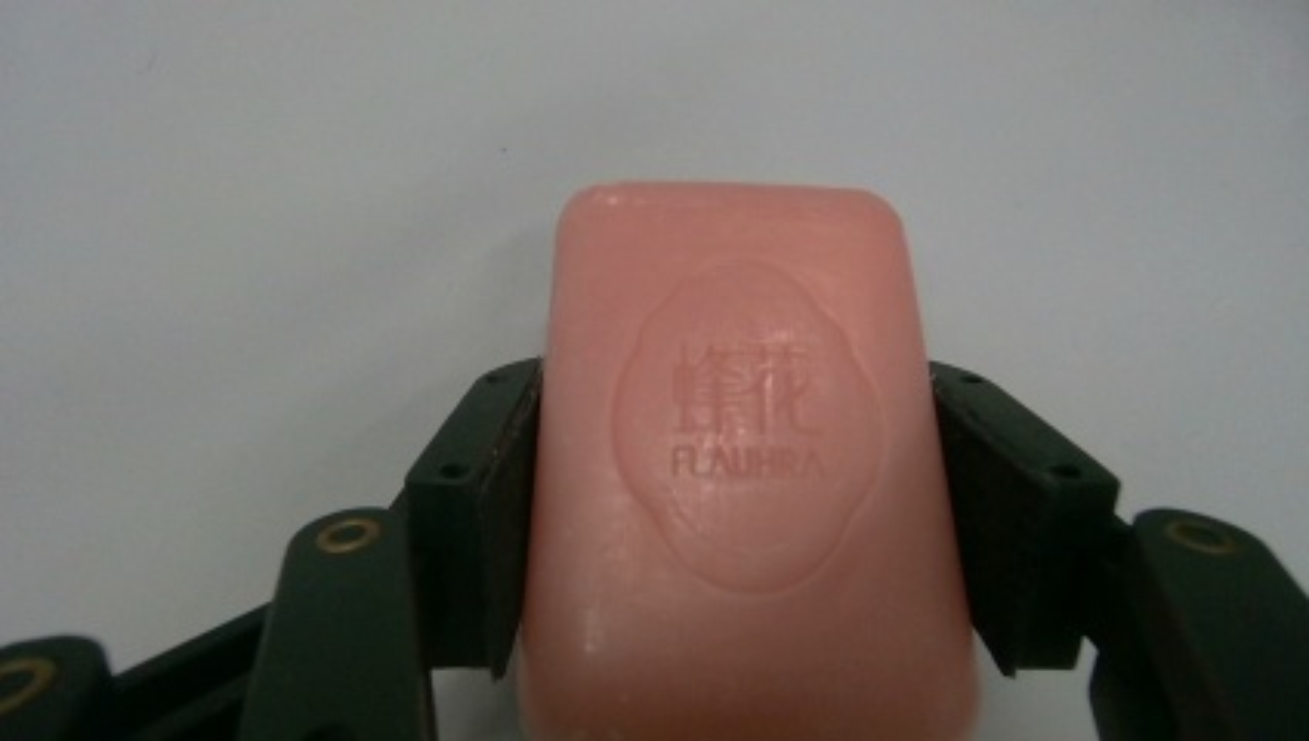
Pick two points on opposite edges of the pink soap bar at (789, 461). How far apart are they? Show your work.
Actual size ~ 4.7 cm
Opposite edges: (538, 461), (940, 461)
Size in pixels = 940 - 538 = 402 px
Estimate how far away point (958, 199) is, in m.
0.133
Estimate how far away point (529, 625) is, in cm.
7.4
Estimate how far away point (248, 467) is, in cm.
10.8
